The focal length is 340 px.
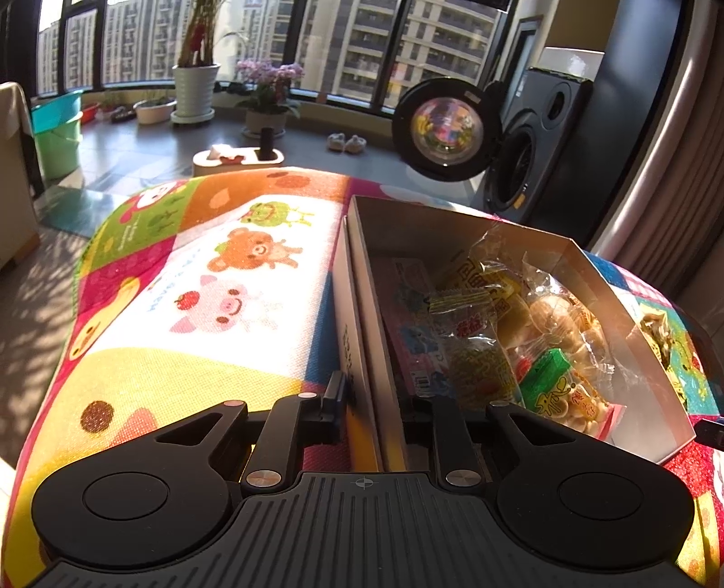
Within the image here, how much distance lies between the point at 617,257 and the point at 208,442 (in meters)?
0.781

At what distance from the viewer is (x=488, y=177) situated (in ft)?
4.720

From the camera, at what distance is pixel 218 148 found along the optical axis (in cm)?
77.3

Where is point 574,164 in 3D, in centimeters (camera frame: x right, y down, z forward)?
(59.9, -38.0, 77.2)

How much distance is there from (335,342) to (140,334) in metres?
0.128

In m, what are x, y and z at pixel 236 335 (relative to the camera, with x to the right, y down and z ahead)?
(-0.075, 0.022, 0.191)

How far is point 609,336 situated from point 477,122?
4.617 feet

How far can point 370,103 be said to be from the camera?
6.850 feet

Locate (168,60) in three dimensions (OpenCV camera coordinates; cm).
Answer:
(-158.7, -194.0, 190.7)

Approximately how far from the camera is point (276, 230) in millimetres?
274

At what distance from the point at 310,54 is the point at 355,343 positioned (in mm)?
2506

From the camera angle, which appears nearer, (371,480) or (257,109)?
(371,480)

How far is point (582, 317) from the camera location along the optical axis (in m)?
0.191

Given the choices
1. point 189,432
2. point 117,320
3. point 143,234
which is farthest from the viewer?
point 143,234

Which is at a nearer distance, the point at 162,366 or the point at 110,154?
the point at 162,366

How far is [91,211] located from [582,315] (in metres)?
1.632

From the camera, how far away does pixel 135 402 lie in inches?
5.75

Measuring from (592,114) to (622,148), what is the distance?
0.694ft

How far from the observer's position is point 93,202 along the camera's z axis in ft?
3.675

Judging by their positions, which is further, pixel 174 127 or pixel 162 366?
pixel 174 127

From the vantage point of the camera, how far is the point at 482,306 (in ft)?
0.613

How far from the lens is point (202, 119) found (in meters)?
1.853

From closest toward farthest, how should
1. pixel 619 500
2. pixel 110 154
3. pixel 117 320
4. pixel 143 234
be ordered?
pixel 619 500
pixel 117 320
pixel 143 234
pixel 110 154
